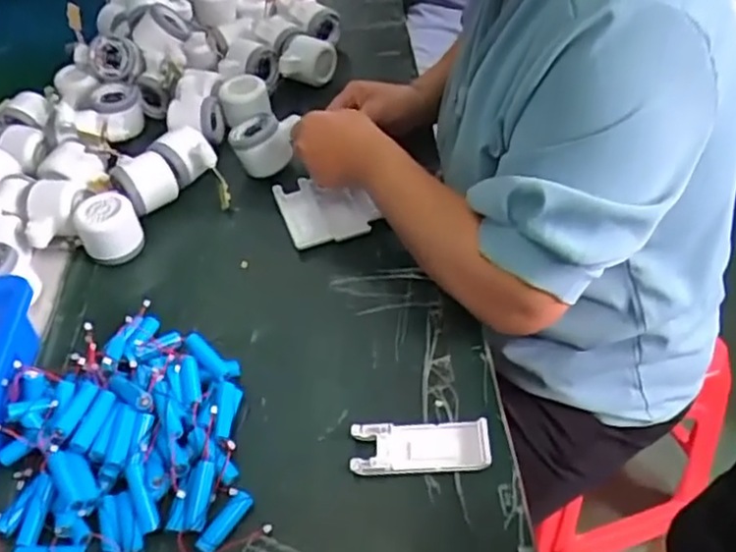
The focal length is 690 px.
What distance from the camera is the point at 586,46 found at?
47.8 centimetres

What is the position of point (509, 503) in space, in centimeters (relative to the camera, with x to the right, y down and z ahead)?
(10.4, 16.8, 50.8)

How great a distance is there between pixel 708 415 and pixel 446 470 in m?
0.63

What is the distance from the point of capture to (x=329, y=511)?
1.690 ft

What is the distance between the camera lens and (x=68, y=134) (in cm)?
79.6

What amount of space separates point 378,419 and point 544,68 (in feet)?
0.98

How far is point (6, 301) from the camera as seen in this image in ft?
1.99

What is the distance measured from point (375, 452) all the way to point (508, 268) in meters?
0.18

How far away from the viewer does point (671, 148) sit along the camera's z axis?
0.50 meters

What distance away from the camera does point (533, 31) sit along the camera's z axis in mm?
542

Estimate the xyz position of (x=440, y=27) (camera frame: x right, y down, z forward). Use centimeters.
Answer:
(14.3, -48.9, 136.0)

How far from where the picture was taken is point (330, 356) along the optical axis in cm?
61.6

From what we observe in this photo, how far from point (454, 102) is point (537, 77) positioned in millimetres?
181

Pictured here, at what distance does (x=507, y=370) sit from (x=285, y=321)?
26.2cm

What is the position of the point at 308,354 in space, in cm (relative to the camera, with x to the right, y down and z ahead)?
(-5.4, 7.1, 62.3)

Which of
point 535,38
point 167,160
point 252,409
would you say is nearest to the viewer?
point 535,38

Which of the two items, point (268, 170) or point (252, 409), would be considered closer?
point (252, 409)

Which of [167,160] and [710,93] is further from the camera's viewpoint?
[167,160]

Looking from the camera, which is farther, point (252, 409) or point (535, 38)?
point (252, 409)

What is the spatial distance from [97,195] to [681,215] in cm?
57.1

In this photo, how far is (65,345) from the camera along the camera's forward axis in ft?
2.18

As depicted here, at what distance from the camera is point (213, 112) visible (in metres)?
0.86

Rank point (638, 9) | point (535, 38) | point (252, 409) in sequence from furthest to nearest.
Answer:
point (252, 409)
point (535, 38)
point (638, 9)
